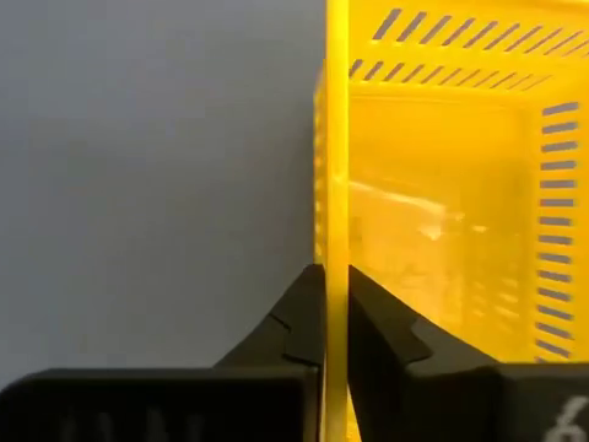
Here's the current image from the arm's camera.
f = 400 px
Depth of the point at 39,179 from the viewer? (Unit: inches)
The camera is separated from the point at 39,179 by 5.1 in.

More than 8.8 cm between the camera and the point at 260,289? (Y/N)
Y

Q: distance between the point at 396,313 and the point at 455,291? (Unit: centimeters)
Between the point at 396,313 and the point at 455,291, the distance is 9.7 cm.

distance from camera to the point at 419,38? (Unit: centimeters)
The point at 419,38 lies at roughly 12.6 cm from the camera.

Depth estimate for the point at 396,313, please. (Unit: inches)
From the lens, the point at 396,313 is about 3.0 in away.

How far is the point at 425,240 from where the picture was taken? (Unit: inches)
The depth of the point at 425,240 is 6.2 in.

